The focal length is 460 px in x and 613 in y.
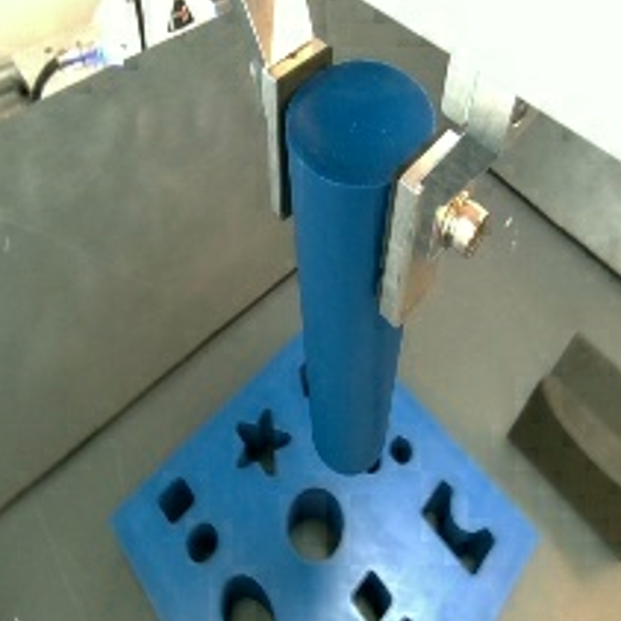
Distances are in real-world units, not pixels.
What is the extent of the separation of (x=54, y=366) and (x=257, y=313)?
0.20m

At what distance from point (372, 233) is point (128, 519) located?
29.1 cm

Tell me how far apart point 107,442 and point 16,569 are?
0.10 metres

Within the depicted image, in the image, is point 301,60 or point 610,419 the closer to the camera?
point 301,60

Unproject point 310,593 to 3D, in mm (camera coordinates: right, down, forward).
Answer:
(0, 148, 315)

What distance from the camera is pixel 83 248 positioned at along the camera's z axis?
41.3 cm

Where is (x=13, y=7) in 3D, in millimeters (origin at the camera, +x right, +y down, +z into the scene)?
(-444, -340, 703)

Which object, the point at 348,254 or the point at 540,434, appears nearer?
the point at 348,254

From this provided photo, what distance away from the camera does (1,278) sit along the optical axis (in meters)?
0.38

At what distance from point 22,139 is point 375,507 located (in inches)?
14.33

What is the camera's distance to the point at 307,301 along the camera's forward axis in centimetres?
15.5

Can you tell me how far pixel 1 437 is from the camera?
38.0 centimetres

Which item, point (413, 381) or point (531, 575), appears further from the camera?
point (413, 381)

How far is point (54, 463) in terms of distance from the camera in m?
0.40

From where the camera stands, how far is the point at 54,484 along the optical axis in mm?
397

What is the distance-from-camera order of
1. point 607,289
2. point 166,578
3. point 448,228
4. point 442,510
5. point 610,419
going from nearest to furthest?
point 448,228
point 166,578
point 442,510
point 610,419
point 607,289

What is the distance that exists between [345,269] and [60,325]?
0.35 metres

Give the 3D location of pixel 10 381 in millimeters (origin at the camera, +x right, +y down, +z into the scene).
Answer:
(-250, 44, 383)

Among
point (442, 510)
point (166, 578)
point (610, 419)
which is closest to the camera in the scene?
point (166, 578)

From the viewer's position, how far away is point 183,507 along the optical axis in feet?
1.23

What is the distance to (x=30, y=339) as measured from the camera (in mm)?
391

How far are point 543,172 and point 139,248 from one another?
52.4 centimetres

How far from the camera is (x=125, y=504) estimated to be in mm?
341
